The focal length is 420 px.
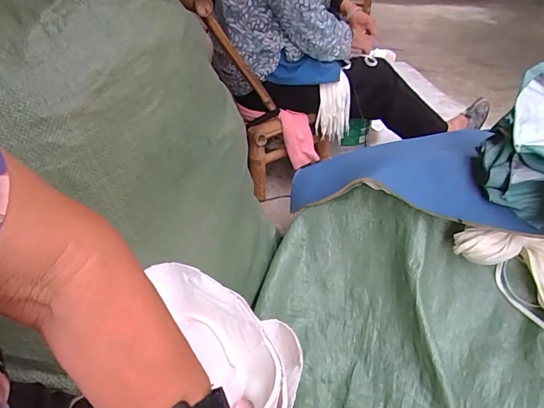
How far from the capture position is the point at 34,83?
0.44 metres

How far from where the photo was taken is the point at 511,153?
0.70 m

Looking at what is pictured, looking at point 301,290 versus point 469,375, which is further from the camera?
point 301,290

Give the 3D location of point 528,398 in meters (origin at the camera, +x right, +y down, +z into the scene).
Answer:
(0.425, 0.323, 0.693)

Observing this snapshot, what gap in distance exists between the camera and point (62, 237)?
0.24 m

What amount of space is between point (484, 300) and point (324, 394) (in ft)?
1.14

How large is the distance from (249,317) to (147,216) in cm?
17.6

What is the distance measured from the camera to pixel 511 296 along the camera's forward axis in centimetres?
77.5

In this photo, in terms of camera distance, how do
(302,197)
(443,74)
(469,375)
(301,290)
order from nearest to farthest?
(469,375), (301,290), (302,197), (443,74)

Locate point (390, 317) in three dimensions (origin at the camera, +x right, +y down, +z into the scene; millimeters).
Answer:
(224, 215, 792)

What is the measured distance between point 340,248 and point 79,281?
0.67 m

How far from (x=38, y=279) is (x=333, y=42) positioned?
3.428ft

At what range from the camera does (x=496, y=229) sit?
0.69 m

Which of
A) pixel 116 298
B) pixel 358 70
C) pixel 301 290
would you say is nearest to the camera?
pixel 116 298

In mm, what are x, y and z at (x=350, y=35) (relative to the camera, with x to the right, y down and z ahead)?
(230, -490, 1219)

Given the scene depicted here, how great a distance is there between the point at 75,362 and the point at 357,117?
1252 mm

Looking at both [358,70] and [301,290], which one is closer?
[301,290]

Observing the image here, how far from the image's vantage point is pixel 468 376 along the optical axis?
743 mm

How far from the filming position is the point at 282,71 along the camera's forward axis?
3.683 feet

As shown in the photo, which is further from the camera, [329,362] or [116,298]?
[329,362]

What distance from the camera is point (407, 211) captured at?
0.80 metres

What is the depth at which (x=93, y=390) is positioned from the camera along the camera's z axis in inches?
9.99

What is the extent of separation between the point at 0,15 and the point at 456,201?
0.72 m
